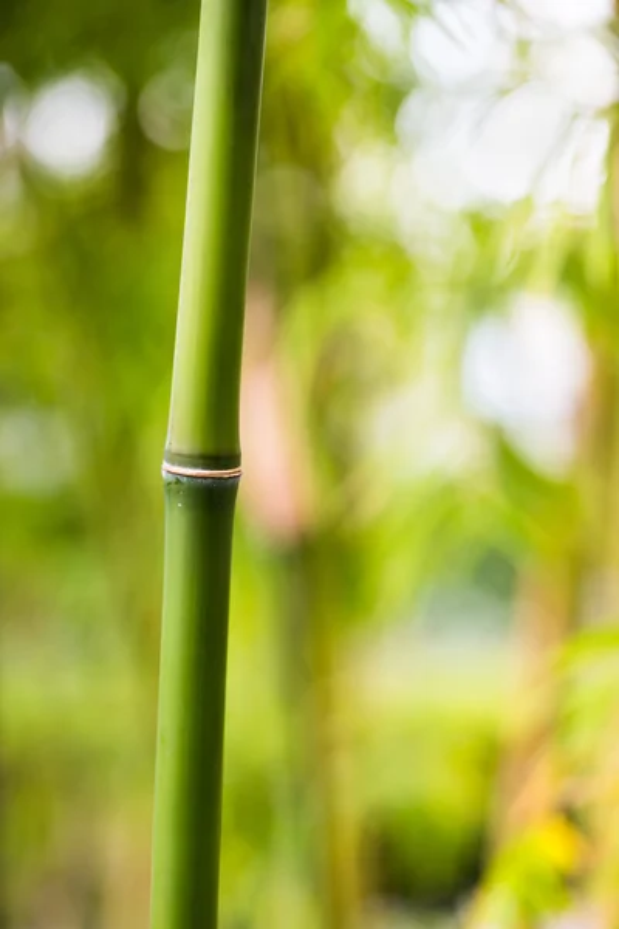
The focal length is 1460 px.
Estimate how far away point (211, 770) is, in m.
0.567
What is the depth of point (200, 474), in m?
0.553
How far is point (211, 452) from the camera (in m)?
0.551
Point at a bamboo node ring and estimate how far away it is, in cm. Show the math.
Pixel: (200, 473)
Endpoints: (161, 469), (240, 474)
Span in pixels = √((240 - 161)² + (474 - 469)²) = 79 px
True span ≈ 3.0 cm
Distance from the camera = focal length · true span / span in pixels = 1460 · 3.0 / 79 = 55.4 cm
